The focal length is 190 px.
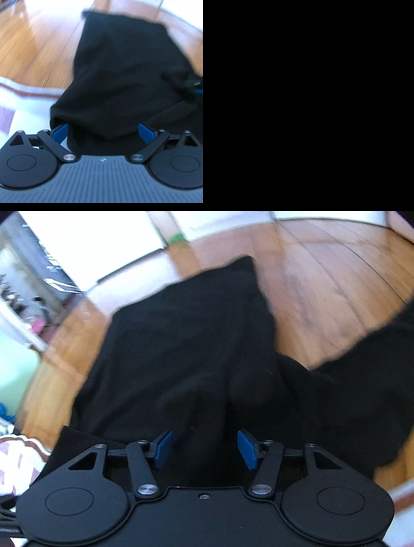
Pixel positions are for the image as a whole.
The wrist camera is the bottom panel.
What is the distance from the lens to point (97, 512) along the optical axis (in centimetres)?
4.2

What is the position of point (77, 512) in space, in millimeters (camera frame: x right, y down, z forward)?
(-37, 36, 39)

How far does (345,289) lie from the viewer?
0.766 feet

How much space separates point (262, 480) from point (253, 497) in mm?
10

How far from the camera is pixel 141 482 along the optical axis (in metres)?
0.061

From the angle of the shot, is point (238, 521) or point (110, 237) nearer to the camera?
point (238, 521)

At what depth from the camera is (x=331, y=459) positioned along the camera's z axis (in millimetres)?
71

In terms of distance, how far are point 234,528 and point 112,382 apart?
0.309 metres

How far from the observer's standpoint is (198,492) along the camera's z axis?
5.8 cm

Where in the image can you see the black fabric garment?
[186,356]

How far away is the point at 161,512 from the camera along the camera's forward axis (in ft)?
0.158

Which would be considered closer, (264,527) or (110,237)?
(264,527)

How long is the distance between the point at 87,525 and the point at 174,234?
1.216 m

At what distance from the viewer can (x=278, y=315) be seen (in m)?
0.260

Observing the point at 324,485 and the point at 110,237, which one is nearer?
the point at 324,485

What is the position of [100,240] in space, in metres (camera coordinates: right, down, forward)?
(-0.692, -1.004, 0.848)

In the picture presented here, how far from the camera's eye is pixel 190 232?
0.761 m

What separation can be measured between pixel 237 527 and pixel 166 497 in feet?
0.080
